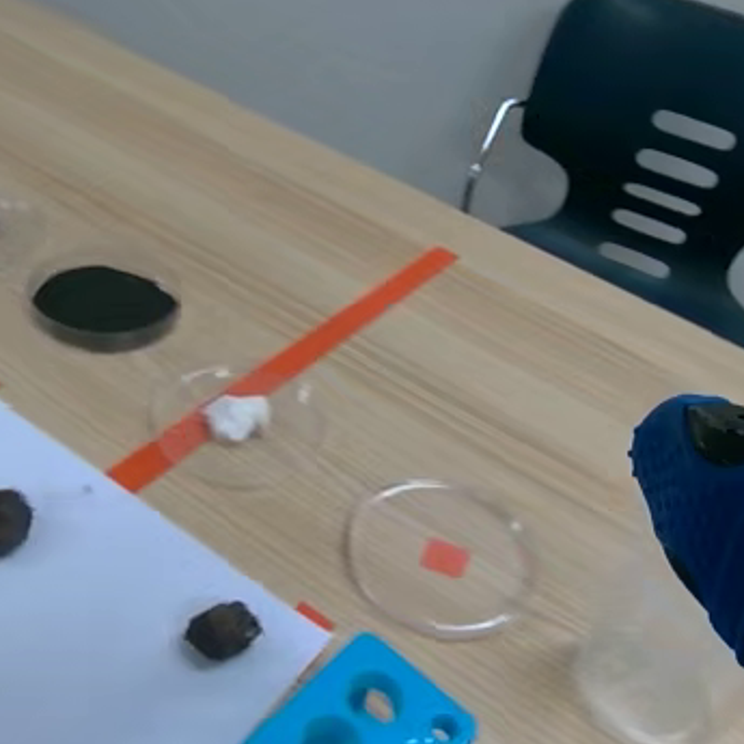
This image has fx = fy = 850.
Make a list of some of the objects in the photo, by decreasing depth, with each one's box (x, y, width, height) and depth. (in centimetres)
- clear petri dish: [26, 246, 155, 108]; 50.3 cm
- clear petri dish: [149, 364, 179, 126]; 45.4 cm
- white cotton ball: [203, 395, 67, 49]; 43.8 cm
- clear petri dish: [345, 479, 190, 161]; 41.2 cm
- dark brown rock: [183, 602, 78, 60]; 33.9 cm

